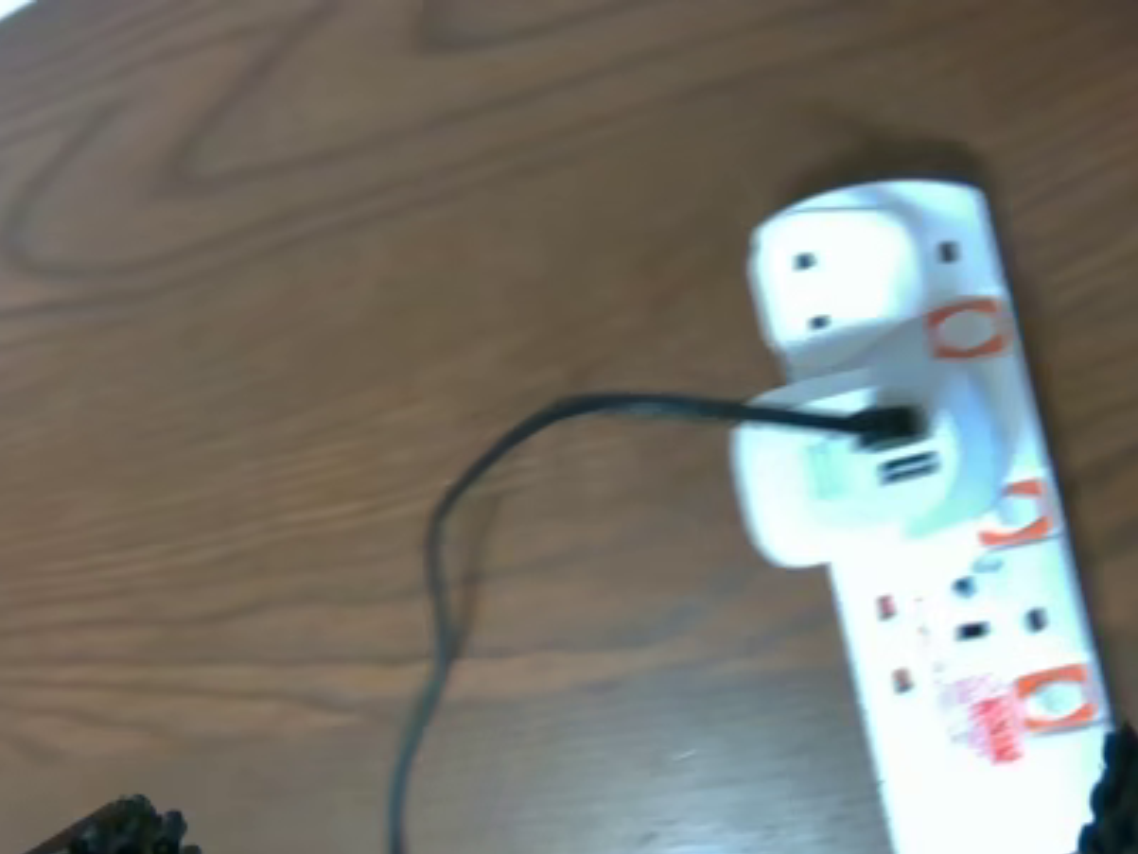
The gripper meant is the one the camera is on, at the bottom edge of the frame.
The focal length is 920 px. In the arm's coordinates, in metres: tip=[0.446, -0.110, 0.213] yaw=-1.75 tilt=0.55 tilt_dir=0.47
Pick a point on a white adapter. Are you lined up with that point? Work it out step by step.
White adapter: at (929, 514)
Going straight down, the gripper lands at: (835, 615)
Offset right in the picture ≈ 0.030 m
Offset up in the picture ≈ 0.034 m
Picture right, in the arm's axes = (cos(yaw), sin(yaw)) = (cos(-1.75), sin(-1.75)) = (-0.178, -0.984)
Picture up, in the arm's axes = (-sin(yaw), cos(yaw)) = (0.984, -0.178)
Move = offset right * picture right + offset up * picture up = 0.030 * (-0.178, -0.984) + 0.034 * (0.984, -0.178) = (0.028, -0.036) m
Goal = tip + move = (0.446, -0.110) + (0.028, -0.036) = (0.474, -0.146) m
Length of the move = sqrt(0.028^2 + (-0.036)^2) = 0.046 m
Lined up (within 0.02 m)? 0.046 >= 0.02, so no
